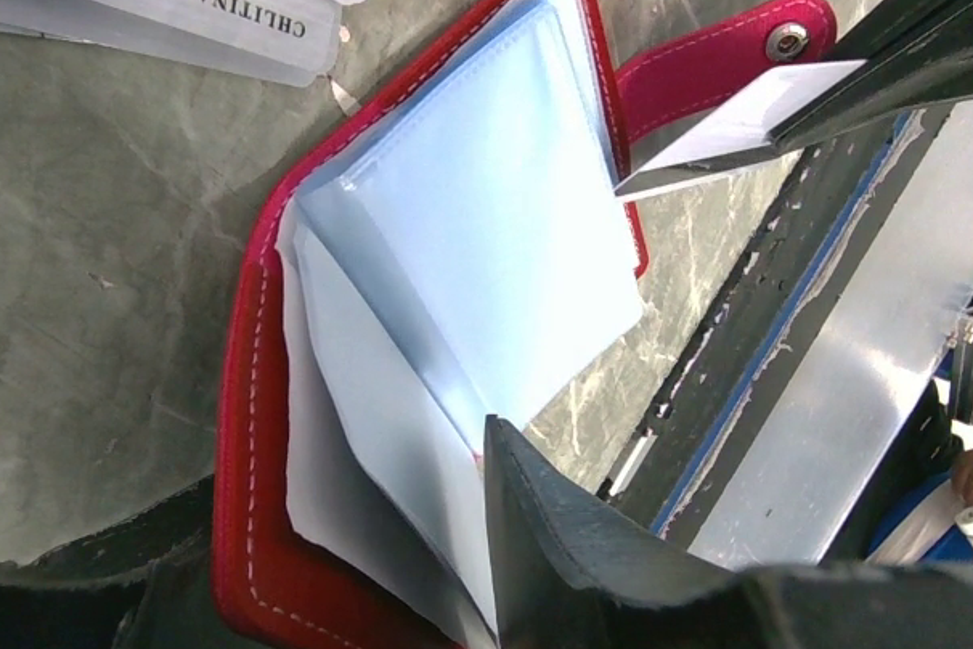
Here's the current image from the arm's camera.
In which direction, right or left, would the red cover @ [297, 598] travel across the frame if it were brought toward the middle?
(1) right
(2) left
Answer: 1
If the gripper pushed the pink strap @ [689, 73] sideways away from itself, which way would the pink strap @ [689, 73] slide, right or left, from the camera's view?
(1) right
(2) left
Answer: 1
